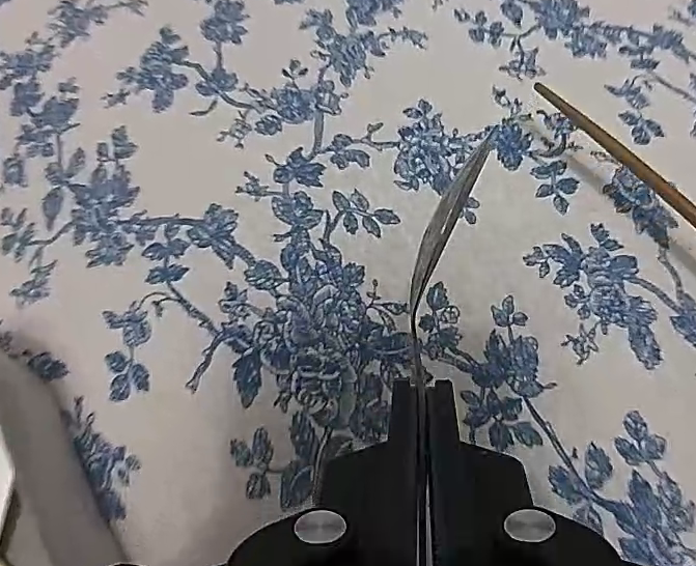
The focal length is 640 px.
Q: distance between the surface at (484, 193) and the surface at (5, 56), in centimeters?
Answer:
27.0 cm
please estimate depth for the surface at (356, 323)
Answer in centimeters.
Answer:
22.2 cm
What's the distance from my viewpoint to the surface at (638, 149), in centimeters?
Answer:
24.5 cm
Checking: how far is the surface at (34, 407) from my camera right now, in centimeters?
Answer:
18.8 cm
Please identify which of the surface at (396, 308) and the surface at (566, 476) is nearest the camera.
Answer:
the surface at (566, 476)
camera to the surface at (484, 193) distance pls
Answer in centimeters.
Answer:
24.1 cm
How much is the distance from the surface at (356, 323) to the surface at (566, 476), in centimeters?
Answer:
8.8 cm
